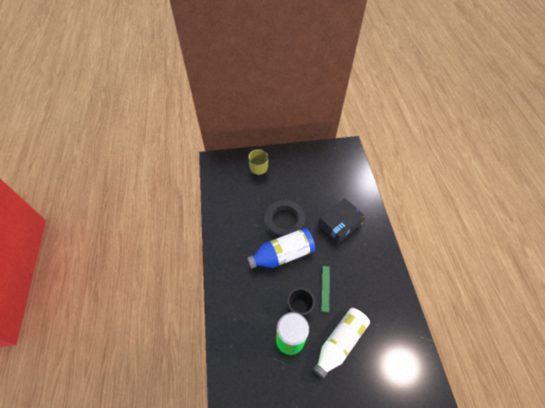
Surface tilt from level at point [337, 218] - 0 deg
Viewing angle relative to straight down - 32 deg
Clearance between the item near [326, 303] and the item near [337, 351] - 3.8 centimetres
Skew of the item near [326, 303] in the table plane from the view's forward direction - 5 deg
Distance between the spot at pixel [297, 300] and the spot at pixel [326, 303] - 7.2 centimetres
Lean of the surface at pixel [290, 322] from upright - 90 deg
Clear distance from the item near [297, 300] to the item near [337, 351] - 6.6 centimetres
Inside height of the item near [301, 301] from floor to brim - 5.0 centimetres
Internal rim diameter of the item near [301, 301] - 5.6 centimetres
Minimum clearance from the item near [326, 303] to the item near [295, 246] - 4.4 centimetres
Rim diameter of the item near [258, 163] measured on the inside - 5.6 centimetres
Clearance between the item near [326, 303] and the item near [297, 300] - 2.8 centimetres
